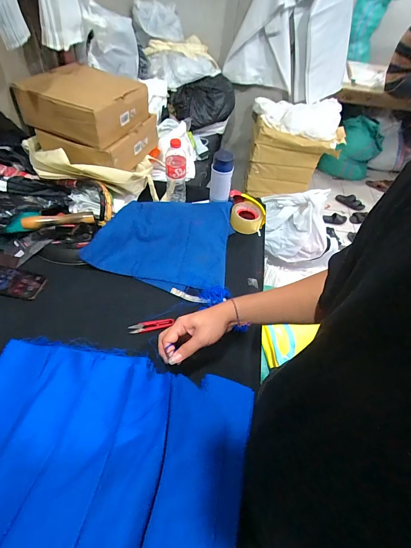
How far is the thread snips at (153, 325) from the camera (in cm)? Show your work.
Endpoints: (128, 329), (174, 322)
True size ≈ 10.9 cm
Size in pixels = √((174 - 128)² + (329 - 322)²) = 47 px
Focal length ≈ 290 px
Distance = focal length × true size / size in pixels = 290 × 10.9 / 47 = 67.3 cm
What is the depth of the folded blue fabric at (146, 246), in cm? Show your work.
Endpoints: (80, 250), (226, 252)
True size ≈ 42.4 cm
Size in pixels = √((226 - 80)² + (252 - 250)²) = 146 px
Distance = focal length × true size / size in pixels = 290 × 42.4 / 146 = 84.2 cm
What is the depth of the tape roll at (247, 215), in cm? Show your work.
Endpoints: (230, 218), (264, 218)
True size ≈ 11.1 cm
Size in pixels = 264 - 230 = 34 px
Distance = focal length × true size / size in pixels = 290 × 11.1 / 34 = 94.7 cm
